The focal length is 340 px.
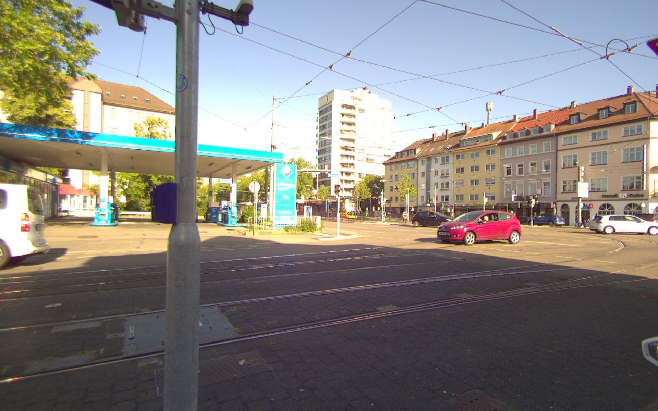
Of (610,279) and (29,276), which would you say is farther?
(610,279)

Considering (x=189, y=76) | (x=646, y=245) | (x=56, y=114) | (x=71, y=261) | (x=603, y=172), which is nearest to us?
(x=189, y=76)

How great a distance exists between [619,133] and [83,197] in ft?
252

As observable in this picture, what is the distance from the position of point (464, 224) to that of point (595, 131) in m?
50.6

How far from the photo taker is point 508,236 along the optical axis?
15.5m

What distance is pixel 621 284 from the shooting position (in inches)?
257

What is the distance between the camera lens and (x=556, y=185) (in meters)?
54.6

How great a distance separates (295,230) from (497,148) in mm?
56826

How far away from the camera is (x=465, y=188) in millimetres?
69460

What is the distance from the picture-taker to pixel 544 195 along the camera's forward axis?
2213 inches

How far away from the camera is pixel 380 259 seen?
920 centimetres

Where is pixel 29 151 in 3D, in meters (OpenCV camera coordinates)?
(-20.57, -3.66, 22.96)

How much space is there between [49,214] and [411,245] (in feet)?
35.5

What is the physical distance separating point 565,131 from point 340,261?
5978cm

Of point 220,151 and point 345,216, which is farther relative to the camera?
point 345,216

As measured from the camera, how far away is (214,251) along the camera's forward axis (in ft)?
34.6

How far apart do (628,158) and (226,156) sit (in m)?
53.7

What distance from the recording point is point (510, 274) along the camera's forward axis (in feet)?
23.8

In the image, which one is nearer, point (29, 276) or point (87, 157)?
point (29, 276)

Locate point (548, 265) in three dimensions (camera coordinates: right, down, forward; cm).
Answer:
(561, 143, 873)

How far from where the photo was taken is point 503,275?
7.11 meters

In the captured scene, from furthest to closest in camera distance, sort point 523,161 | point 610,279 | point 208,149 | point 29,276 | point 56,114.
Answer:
point 523,161
point 56,114
point 208,149
point 610,279
point 29,276

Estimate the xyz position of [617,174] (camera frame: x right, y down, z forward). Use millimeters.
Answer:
(40491, -4548, 47751)
